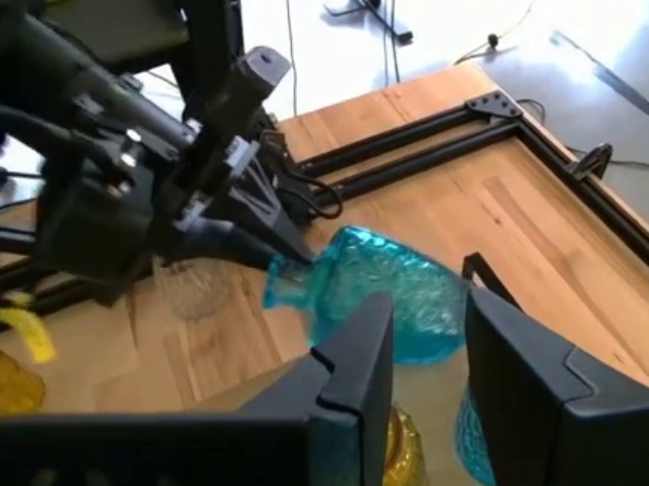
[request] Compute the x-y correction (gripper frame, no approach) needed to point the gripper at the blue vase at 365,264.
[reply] 22mm to the left, 72mm down
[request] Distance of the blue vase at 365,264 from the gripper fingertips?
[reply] 192mm
